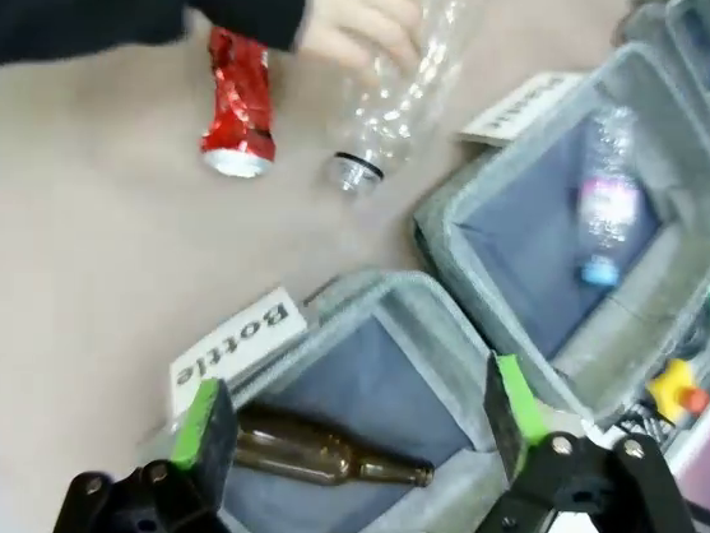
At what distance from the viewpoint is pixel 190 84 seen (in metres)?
0.346

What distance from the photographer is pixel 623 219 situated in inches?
15.83

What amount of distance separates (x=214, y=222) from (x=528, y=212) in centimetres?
28.1

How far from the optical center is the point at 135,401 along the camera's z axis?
1.112 ft

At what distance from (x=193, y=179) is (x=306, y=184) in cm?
9.2

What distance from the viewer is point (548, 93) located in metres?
0.361

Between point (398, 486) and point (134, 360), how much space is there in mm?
256

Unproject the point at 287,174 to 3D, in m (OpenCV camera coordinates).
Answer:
(-0.054, -0.075, 0.366)

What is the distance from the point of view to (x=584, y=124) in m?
0.427

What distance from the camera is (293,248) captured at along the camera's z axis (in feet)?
1.210

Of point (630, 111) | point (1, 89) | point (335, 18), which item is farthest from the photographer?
point (630, 111)

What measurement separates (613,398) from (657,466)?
0.952ft

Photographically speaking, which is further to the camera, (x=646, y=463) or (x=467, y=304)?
(x=467, y=304)

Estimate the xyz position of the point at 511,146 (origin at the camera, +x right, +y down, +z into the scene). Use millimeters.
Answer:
(117, -89, 323)

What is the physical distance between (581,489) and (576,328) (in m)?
0.371

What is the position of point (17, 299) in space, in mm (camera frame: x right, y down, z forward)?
(-282, 29, 314)

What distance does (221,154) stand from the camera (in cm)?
31.5

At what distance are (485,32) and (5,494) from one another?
645mm

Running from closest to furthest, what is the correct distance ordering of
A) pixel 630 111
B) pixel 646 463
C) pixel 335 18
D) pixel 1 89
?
pixel 646 463, pixel 335 18, pixel 1 89, pixel 630 111

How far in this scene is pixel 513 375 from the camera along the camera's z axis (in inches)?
5.21

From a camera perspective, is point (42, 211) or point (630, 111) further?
point (630, 111)

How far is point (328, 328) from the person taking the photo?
0.299 m

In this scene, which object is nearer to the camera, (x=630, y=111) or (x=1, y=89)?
(x=1, y=89)
